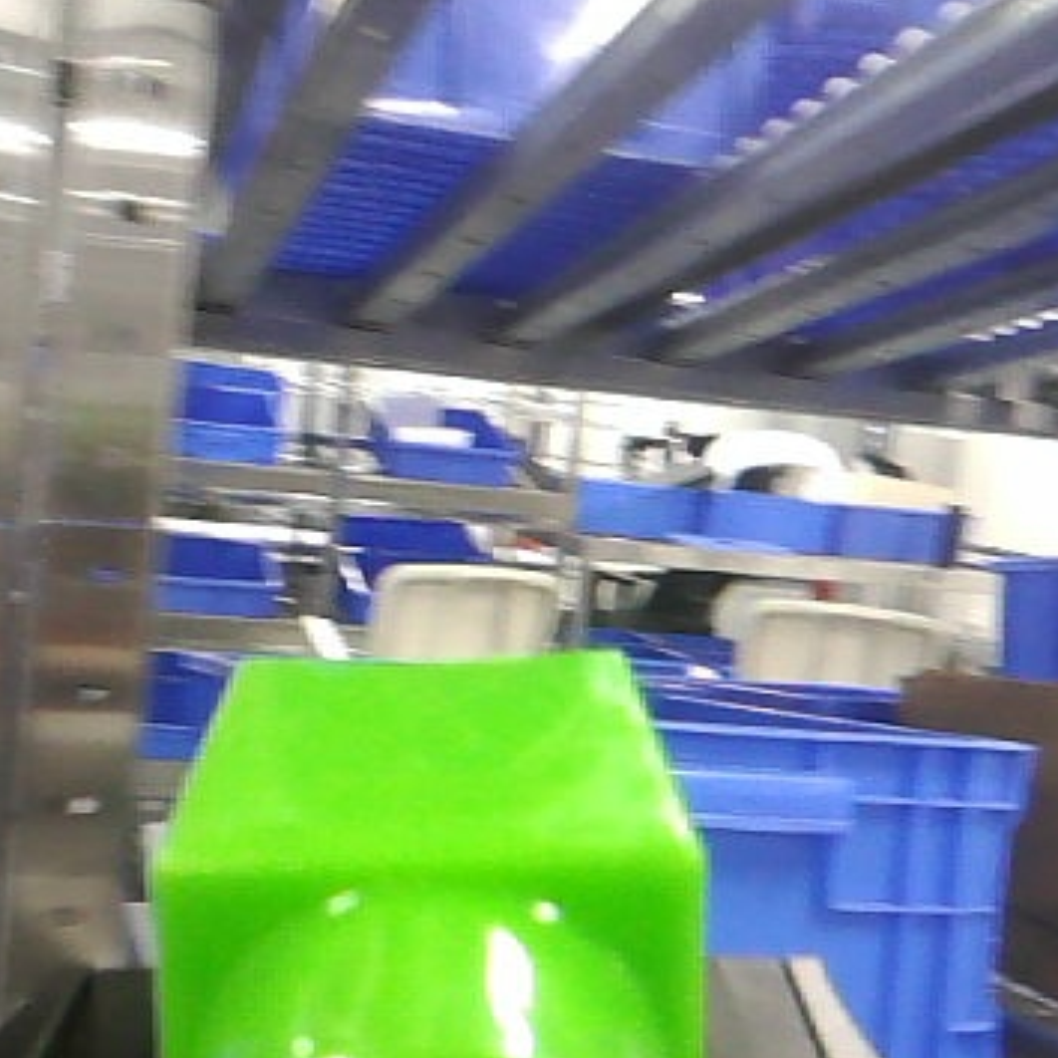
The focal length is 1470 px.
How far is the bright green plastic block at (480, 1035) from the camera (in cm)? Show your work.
Real size: about 3.2 cm
Endpoints: (159, 1035), (703, 1035)
Size in pixels = 703 - 159 = 544 px
Depth = focal length * real size / size in pixels = 1470 * 3.2 / 544 = 8.6 cm
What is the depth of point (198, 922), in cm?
8.5
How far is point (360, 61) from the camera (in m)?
0.736
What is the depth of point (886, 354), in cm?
124.3
